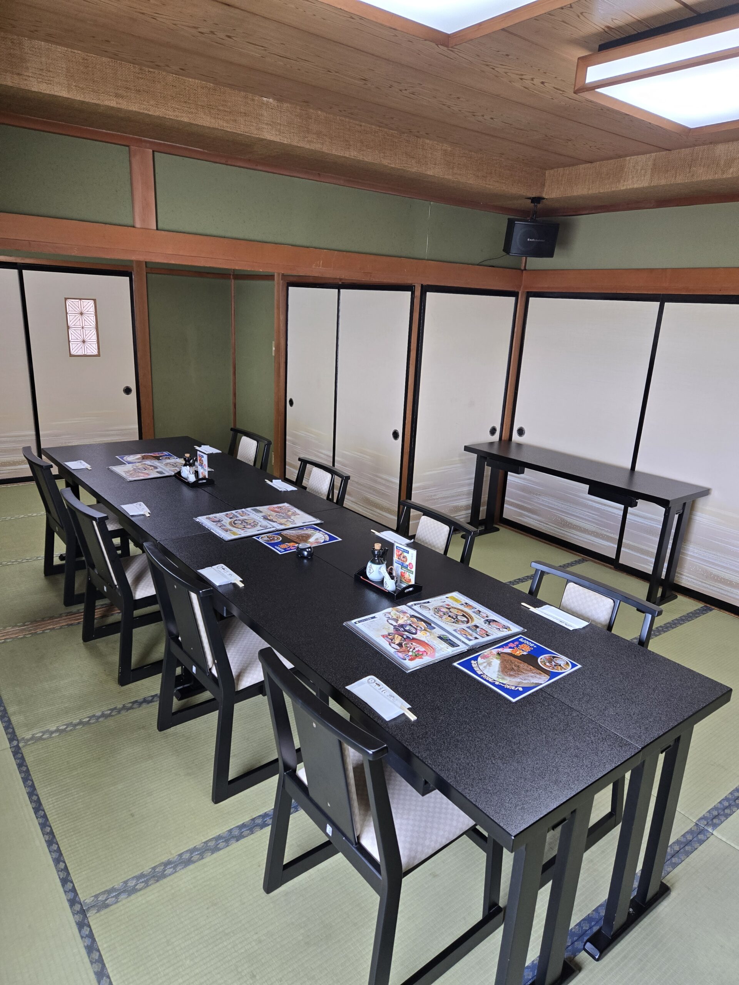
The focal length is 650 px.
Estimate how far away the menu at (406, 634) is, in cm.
192.1
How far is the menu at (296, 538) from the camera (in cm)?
271.6
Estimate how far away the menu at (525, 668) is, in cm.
181.6
